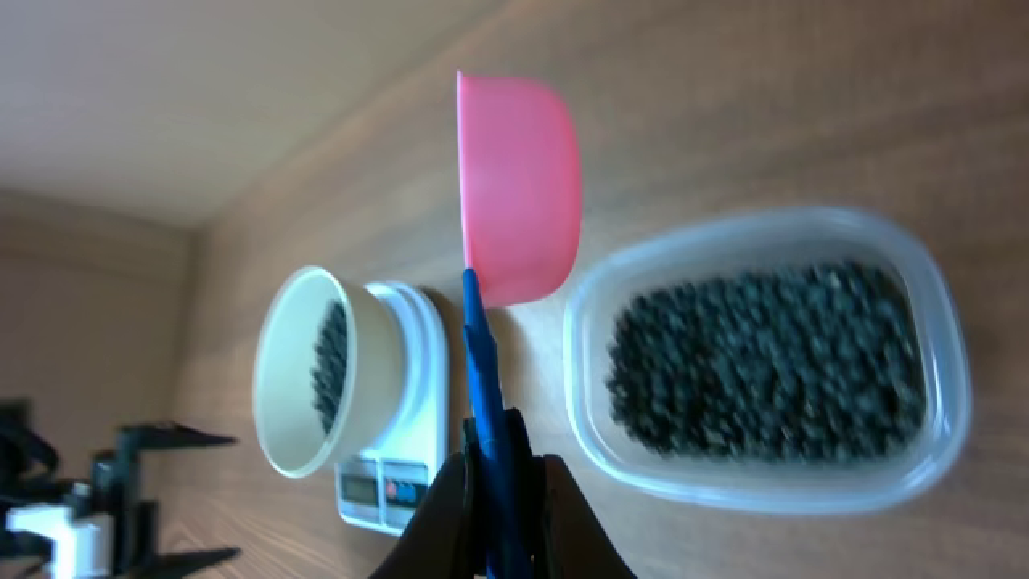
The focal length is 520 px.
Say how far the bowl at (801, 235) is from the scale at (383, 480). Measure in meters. 0.385
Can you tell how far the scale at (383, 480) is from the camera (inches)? 18.0
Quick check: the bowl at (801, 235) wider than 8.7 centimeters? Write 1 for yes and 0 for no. 1
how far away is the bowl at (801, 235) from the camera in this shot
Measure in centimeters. 21.6
